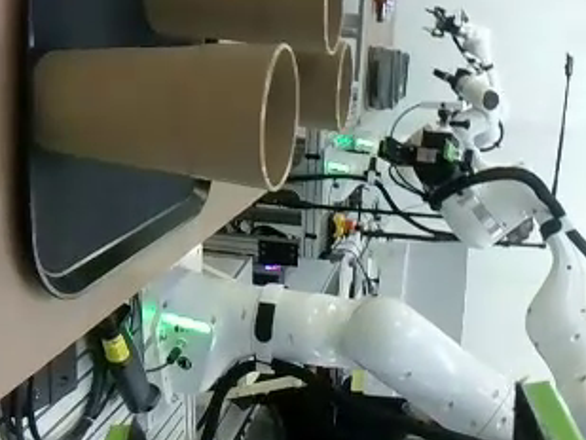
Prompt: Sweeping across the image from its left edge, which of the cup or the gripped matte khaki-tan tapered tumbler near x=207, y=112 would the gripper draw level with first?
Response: The gripped matte khaki-tan tapered tumbler

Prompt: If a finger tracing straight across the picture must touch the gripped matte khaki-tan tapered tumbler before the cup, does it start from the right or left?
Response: Left

